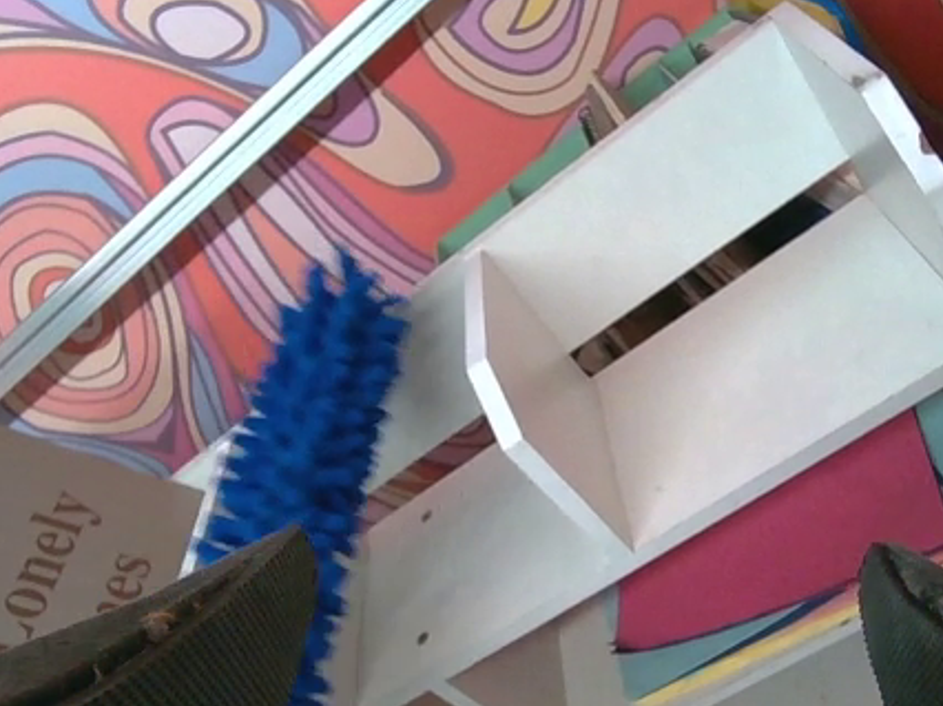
### side-to-side offset of the bookshelf @ (879,310) from fingertips
Roughly is fine.
13 centimetres to the right

### fingertips to the bookshelf @ (879,310), forward component along the gripper's pointing direction only? Roughly is fine.
23 centimetres

